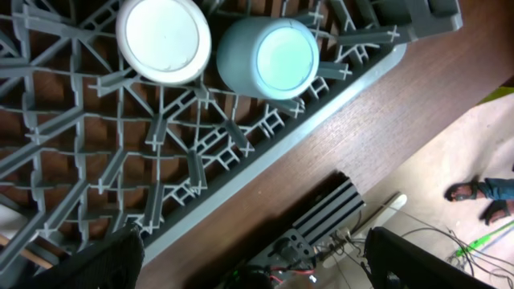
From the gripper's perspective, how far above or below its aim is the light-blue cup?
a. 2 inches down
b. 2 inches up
b. 2 inches up
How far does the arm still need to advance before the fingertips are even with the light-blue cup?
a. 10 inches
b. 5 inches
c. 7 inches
b. 5 inches
